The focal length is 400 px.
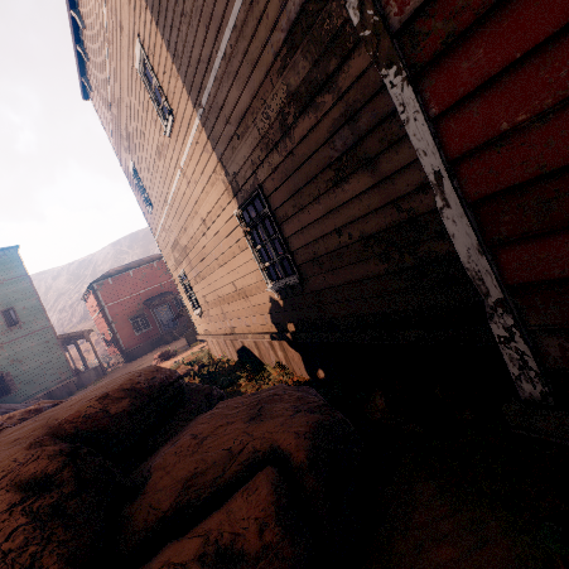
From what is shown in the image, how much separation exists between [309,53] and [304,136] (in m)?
0.86

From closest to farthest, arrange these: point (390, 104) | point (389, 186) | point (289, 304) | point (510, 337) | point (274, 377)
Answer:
point (510, 337)
point (390, 104)
point (389, 186)
point (289, 304)
point (274, 377)

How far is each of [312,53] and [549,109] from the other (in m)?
2.84

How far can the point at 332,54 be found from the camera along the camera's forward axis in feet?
11.3

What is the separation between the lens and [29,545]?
237 cm

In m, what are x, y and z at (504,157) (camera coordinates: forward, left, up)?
(1.60, -0.91, 0.53)

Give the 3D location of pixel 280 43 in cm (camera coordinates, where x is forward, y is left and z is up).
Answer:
(400, 4, 248)

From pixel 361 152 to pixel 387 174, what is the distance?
14.8 inches

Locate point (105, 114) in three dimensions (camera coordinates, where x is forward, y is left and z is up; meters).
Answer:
(13.94, 6.23, 5.96)

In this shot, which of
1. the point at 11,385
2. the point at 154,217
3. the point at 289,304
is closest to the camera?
the point at 289,304

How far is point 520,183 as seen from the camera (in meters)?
1.58

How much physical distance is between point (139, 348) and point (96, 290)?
5.85 meters

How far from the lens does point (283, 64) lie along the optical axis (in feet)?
13.6

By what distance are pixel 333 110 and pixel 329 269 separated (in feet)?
6.47

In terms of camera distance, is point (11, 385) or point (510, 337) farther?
point (11, 385)

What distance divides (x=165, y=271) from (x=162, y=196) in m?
25.8

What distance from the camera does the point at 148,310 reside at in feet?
115

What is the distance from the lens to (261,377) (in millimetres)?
9172

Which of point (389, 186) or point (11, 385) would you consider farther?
point (11, 385)

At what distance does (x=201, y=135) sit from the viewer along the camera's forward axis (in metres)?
7.02

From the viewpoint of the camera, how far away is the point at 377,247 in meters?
4.06

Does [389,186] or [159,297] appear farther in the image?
[159,297]

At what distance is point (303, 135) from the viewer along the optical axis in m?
4.33
